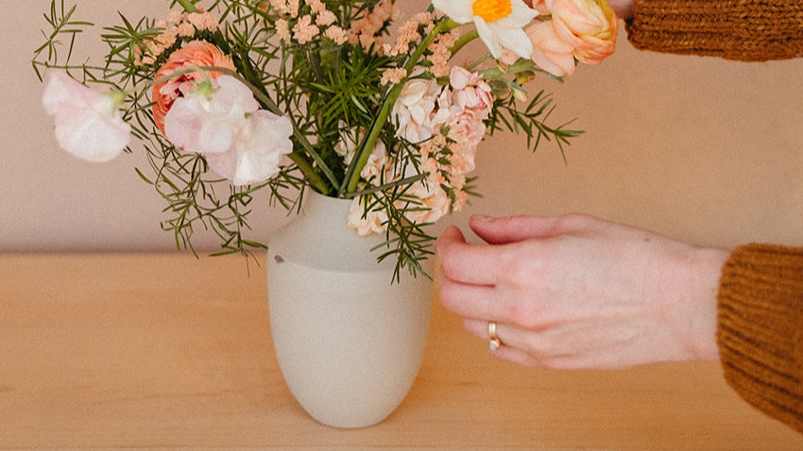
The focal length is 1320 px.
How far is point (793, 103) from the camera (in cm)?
105.7
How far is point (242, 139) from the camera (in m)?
0.657
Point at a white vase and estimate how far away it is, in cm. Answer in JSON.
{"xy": [343, 316], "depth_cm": 76.3}
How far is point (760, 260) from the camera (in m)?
0.688
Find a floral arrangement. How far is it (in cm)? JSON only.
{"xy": [329, 11], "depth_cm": 69.5}
